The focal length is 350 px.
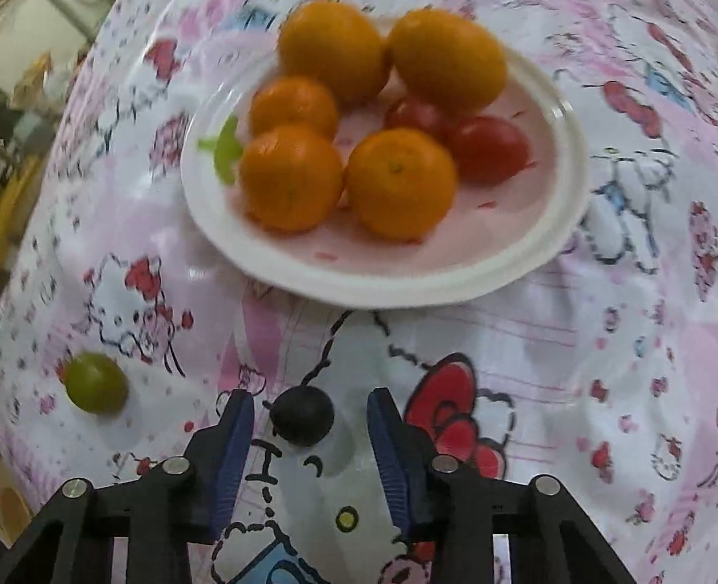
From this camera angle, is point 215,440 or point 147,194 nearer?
point 215,440

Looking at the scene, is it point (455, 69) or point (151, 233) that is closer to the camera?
point (455, 69)

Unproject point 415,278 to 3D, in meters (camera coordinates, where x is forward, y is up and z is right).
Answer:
(0.121, 0.005, 0.020)

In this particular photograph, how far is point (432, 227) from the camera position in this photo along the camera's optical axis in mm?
137

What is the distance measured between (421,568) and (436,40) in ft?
0.70

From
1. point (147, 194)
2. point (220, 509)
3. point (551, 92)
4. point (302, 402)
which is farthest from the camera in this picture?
point (147, 194)

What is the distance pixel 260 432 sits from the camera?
0.13 m

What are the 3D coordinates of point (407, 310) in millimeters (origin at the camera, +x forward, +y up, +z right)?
(137, -7, 19)

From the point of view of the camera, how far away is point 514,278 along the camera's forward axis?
10.9cm

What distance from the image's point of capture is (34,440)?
0.12 m

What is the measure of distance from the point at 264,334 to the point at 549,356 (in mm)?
117

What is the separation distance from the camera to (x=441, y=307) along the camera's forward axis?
135mm

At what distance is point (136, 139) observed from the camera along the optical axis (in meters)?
0.18

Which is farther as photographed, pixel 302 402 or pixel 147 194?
pixel 147 194

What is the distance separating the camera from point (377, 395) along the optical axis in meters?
0.11

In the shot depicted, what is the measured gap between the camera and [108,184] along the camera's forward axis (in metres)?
0.17

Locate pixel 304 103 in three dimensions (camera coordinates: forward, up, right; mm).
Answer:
(142, 85, -22)

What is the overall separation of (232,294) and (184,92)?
0.16 meters

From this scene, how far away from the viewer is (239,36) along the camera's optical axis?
0.20 metres

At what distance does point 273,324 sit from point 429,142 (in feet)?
0.32

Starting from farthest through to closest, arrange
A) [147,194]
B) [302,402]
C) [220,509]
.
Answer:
[147,194]
[302,402]
[220,509]

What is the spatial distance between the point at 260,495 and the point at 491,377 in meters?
0.10

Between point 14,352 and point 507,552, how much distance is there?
28.6 cm
